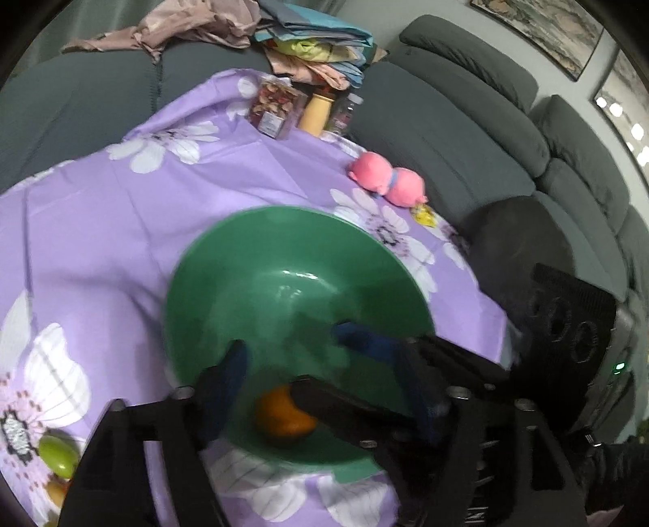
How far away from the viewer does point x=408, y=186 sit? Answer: about 0.496 m
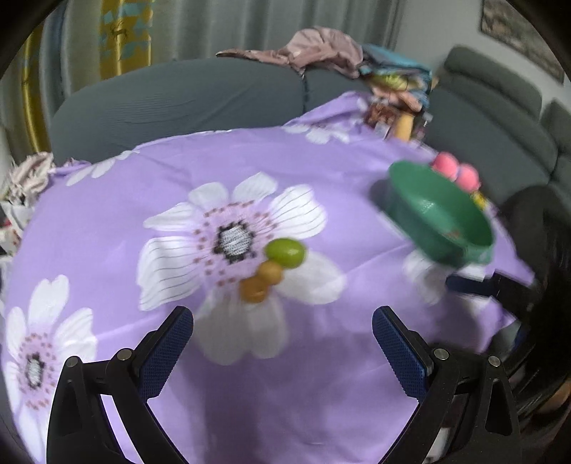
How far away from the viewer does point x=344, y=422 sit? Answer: about 0.126 m
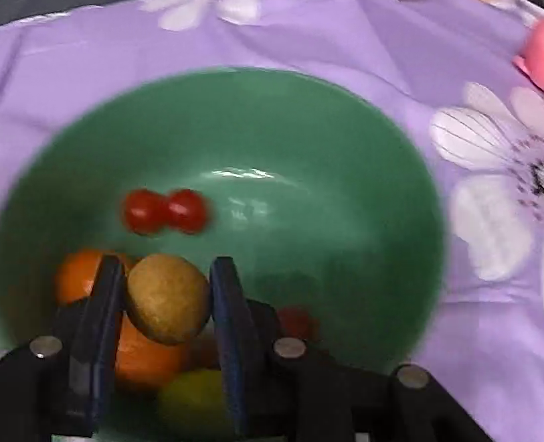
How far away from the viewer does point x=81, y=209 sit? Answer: about 0.225 m
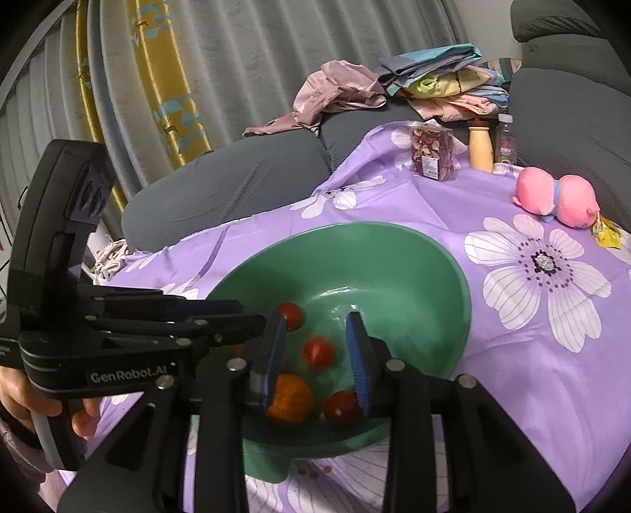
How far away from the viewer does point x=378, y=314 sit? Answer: about 0.221 m
